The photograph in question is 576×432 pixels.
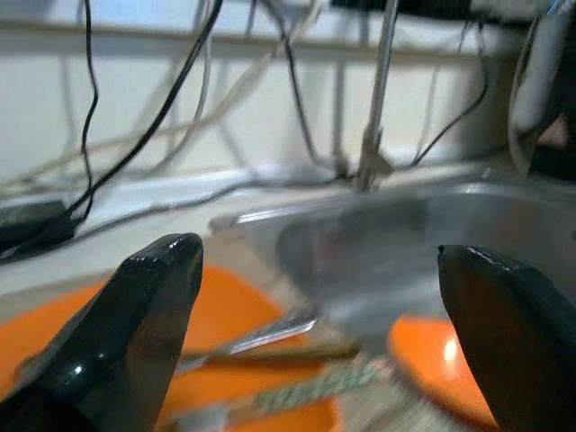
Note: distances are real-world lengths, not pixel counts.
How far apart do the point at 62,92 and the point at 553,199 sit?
26.05 inches

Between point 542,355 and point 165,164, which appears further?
point 165,164

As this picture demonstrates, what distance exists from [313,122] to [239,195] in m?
0.156

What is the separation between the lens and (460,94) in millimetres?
664

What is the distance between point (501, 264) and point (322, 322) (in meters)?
0.201

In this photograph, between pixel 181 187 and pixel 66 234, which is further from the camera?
pixel 181 187

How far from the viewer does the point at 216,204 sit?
1.529 ft

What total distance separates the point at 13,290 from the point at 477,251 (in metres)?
0.353

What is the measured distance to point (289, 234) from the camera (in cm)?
43.0

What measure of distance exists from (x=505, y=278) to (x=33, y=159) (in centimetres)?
43.4

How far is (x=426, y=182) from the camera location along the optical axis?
0.587 meters

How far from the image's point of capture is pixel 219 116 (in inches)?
18.15

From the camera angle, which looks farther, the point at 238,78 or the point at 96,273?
the point at 238,78

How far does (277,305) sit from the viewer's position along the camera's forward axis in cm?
27.6

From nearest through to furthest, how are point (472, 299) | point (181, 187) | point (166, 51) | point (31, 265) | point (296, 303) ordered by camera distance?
point (472, 299) → point (296, 303) → point (31, 265) → point (166, 51) → point (181, 187)

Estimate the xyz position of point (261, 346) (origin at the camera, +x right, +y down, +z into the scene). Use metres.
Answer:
(-0.019, 0.080, 0.230)

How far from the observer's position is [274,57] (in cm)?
46.7

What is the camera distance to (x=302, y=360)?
0.733 feet

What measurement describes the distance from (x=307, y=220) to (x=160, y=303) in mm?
386

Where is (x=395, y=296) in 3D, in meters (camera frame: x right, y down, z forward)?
(0.161, 0.121, 0.570)

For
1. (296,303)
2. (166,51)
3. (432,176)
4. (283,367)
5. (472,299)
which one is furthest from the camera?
(432,176)

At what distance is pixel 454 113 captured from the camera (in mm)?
679

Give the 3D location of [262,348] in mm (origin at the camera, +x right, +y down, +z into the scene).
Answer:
(-19, 81, 228)
